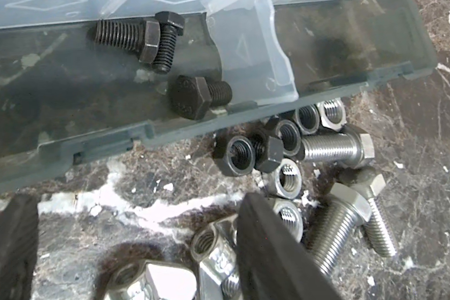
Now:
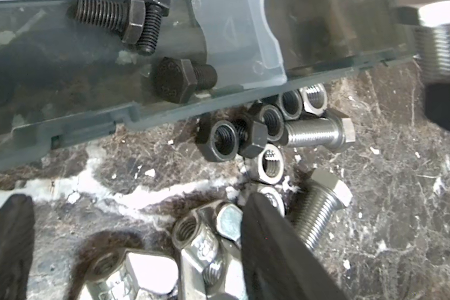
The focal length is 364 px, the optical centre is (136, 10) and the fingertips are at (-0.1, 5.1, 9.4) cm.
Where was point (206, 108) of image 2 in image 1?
[221, 124]
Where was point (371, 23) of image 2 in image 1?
[390, 36]
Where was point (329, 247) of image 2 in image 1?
[352, 263]
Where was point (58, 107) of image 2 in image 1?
[80, 125]
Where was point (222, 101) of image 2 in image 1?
[236, 118]
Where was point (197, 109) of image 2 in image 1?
[212, 126]
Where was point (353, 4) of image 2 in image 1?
[372, 16]
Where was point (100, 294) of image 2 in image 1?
out of view
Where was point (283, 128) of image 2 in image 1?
[300, 143]
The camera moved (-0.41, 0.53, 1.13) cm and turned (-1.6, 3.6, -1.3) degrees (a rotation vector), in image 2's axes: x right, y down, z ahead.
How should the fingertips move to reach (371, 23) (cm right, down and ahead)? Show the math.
Match in image 1: (390, 36)
Lens distortion: small
Without the rotation = (390, 36) rotated by (1.6, -3.6, 1.3) degrees = (356, 30)
Shift in x = 356 − 371 = -15 px
Pixels from centre = 356 − 136 = 220 px
Depth = (focal length × move right − pixels from centre × move ahead) ÷ shift = (364 × (-0.41) − 220 × 1.13) ÷ (-15) = (-149.24 − 248.6) ÷ (-15) = -397.84 ÷ (-15) = 26.5 cm
Right of the camera = (x − centre x) × depth ÷ focal length = (371 − 136) × 26.5 ÷ 364 = 17.1 cm
Down from the camera = (y − centre y) × depth ÷ focal length = (23 − 10) × 26.5 ÷ 364 = 0.9 cm
Offset = (right, down, depth) − fingertips = (17.1, 0.9, 26.5) − (-0.1, 5.1, 9.4) = (17.2, -4.2, 17.1) cm
If I closed now, would that point be between the fingertips? no
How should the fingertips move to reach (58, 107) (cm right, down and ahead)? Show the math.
Match in image 1: (80, 125)
Lens distortion: small
Without the rotation = (80, 125) rotated by (1.6, -3.6, 1.3) degrees = (54, 114)
Shift in y = 114 − 107 = 7 px, too small to triangulate
Depth ≈ 17.6 cm
Right of the camera ≈ -3.8 cm
Down from the camera ≈ 4.4 cm
Offset = (right, down, depth) − fingertips = (-3.8, 4.4, 17.6) − (-0.1, 5.1, 9.4) = (-3.7, -0.7, 8.2) cm
If I closed now, would that point be between the fingertips? no
